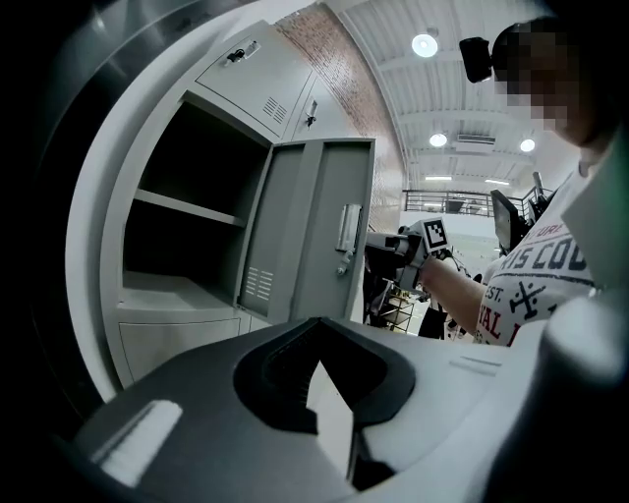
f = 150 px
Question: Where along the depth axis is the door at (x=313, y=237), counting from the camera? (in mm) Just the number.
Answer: 279

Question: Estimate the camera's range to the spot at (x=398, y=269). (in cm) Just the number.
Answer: 26.6

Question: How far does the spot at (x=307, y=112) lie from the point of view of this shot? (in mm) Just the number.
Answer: 401

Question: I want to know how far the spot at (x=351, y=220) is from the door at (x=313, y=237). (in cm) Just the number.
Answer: 7.7

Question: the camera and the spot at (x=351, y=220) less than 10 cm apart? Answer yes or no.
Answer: no

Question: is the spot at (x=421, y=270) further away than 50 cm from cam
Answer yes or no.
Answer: no

